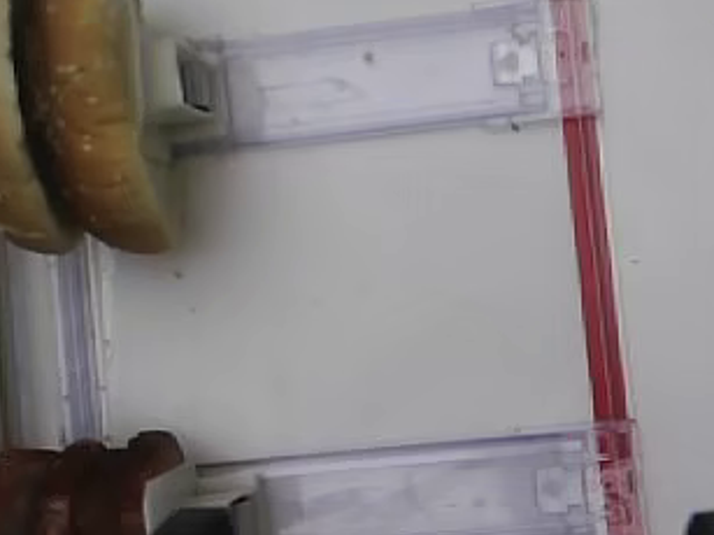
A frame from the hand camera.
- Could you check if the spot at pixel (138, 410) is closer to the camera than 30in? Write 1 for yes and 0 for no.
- 1
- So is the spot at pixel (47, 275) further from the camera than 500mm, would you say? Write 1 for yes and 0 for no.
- 0
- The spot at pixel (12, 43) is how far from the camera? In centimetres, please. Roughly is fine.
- Roughly 29cm.
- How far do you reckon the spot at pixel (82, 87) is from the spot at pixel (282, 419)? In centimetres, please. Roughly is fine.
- My estimate is 12cm.
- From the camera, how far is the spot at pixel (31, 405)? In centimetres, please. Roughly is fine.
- 37cm from the camera.
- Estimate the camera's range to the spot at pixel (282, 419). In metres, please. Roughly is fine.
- Somewhere near 0.36m.
